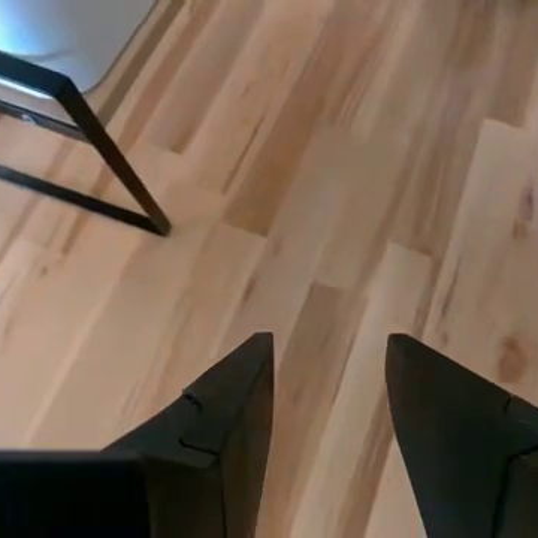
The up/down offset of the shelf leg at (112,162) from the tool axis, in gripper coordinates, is 23 millimetres up.
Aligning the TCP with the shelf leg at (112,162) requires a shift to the left.
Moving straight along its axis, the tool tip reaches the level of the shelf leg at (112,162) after 171 millimetres.
